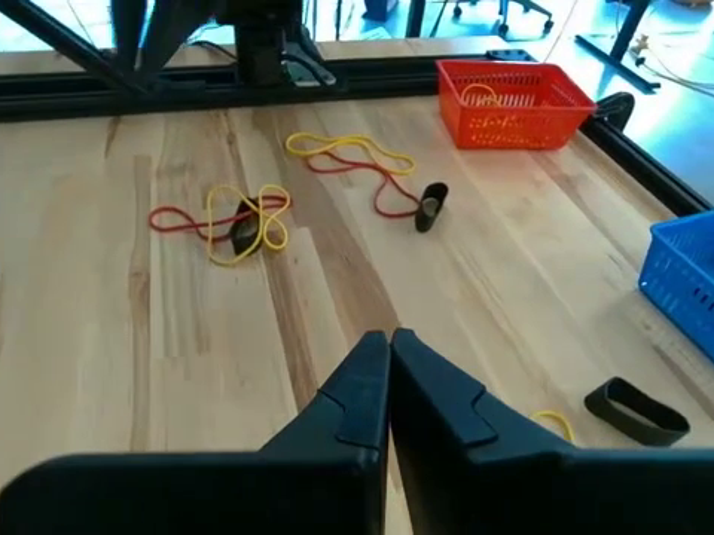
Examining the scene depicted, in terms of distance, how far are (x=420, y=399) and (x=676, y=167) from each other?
102.04 inches

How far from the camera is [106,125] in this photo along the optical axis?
1.667 feet

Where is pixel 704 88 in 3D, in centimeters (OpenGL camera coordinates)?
(202.4, 104.8, -283.6)

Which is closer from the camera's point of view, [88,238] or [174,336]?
[174,336]

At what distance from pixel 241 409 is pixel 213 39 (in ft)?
1.854

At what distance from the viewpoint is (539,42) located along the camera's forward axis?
3146 millimetres

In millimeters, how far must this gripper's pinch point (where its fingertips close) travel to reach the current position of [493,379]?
243

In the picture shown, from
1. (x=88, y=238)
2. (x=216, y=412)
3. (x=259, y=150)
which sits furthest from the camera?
(x=259, y=150)

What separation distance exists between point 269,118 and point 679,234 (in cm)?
41.6

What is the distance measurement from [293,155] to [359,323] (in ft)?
0.735

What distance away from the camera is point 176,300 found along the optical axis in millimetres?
352

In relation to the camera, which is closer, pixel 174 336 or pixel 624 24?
pixel 174 336

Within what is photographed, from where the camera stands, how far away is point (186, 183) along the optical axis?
450mm

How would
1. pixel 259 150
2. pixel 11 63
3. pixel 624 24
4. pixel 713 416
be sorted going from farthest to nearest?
1. pixel 624 24
2. pixel 11 63
3. pixel 259 150
4. pixel 713 416

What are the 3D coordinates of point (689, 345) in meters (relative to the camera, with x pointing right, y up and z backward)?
(0.251, -0.059, -0.368)

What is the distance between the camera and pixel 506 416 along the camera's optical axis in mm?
66

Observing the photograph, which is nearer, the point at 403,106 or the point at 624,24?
the point at 403,106

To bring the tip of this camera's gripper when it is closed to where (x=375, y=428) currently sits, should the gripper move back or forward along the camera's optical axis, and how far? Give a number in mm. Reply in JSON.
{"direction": "back", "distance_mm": 47}

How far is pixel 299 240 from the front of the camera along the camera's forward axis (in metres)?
0.409

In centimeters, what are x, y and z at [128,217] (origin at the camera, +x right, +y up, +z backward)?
(-19.7, 4.3, -41.0)

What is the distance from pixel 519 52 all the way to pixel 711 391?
521 mm

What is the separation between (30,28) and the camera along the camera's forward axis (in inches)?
17.49

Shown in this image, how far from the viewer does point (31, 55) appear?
0.585 meters

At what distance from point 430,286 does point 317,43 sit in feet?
1.501

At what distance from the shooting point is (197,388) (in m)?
0.304

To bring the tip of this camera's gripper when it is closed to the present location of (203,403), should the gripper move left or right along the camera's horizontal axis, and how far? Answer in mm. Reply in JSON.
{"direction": "left", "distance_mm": 104}

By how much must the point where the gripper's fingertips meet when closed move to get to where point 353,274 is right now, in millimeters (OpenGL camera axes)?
(-12, 13, -279)
